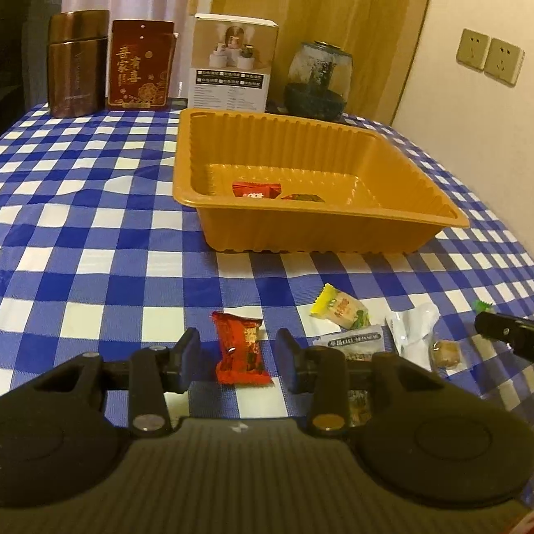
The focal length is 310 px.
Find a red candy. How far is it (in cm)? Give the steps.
Pixel: (241, 348)
Opposite edges: (238, 316), (244, 386)
Apparent size = √((244 − 238)² + (386 − 316)²) = 70 px
Physical size ≈ 4.3 cm
Distance = focal length × physical size ÷ apparent size = 310 × 4.3 ÷ 70 = 19.0 cm
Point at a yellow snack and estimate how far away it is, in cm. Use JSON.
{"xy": [338, 307], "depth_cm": 21.3}
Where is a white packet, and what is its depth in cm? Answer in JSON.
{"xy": [412, 329], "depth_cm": 19.0}
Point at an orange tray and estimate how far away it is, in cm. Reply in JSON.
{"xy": [313, 230], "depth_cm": 23.8}
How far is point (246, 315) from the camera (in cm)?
21.2
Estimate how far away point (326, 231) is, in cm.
24.1
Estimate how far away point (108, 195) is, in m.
0.287
